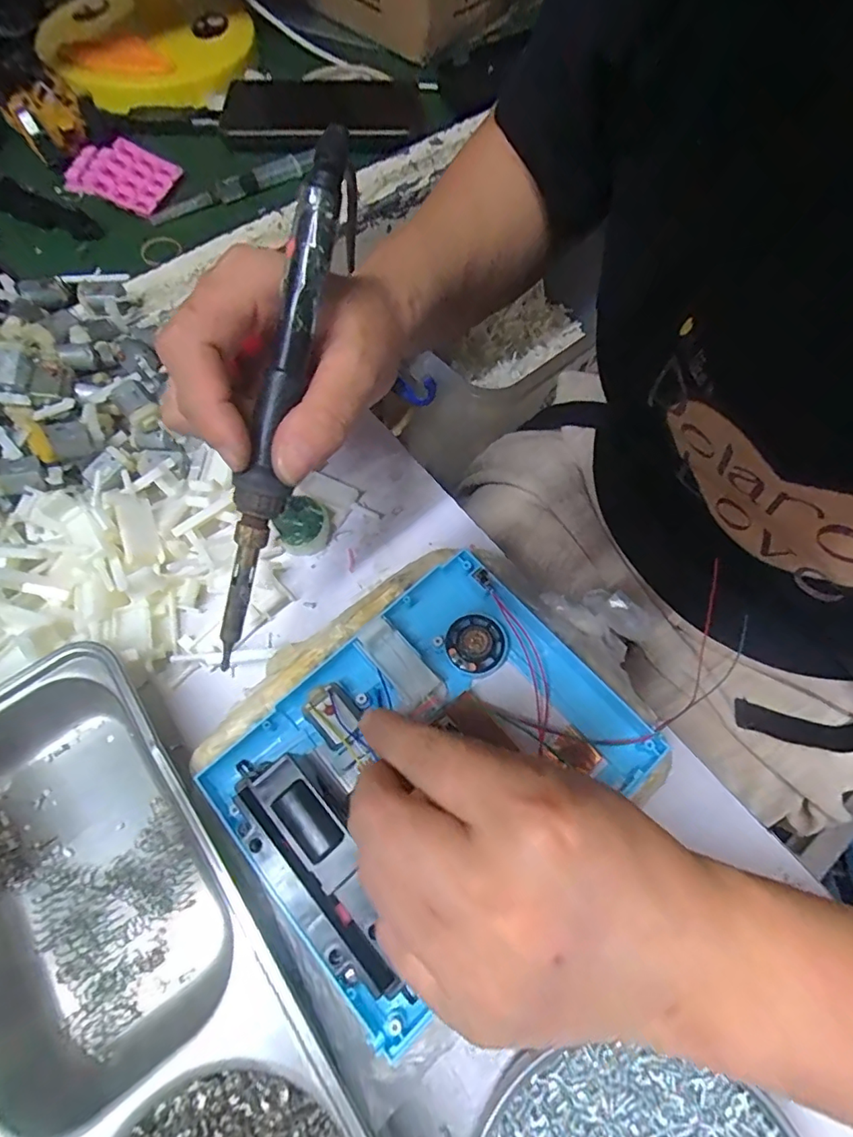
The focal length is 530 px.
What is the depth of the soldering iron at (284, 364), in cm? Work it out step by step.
Edge pixels: (346, 130), (221, 670)
Real span parallel to the image plane ≈ 20.4 cm
Apparent span = √((346 − 221)² + (670 − 130)²) = 554 px
Distance = focal length × real span / apparent span = 530 × 20.4 / 554 = 19.5 cm
